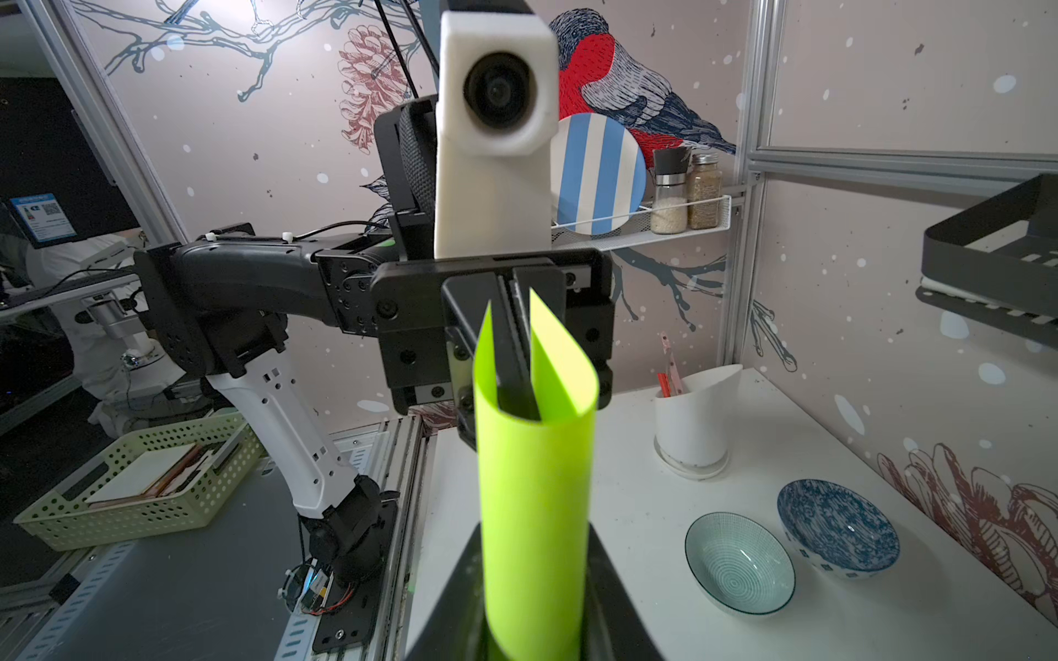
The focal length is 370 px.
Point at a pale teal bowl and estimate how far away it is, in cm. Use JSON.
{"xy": [740, 563], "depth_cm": 45.5}
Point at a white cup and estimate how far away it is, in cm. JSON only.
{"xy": [692, 416], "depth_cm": 54.4}
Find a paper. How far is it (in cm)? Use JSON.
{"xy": [152, 464], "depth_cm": 75.5}
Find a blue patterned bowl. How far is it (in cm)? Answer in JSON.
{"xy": [839, 531], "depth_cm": 48.3}
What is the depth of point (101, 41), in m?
0.514
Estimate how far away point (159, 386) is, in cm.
109.6
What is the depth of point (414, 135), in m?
0.206
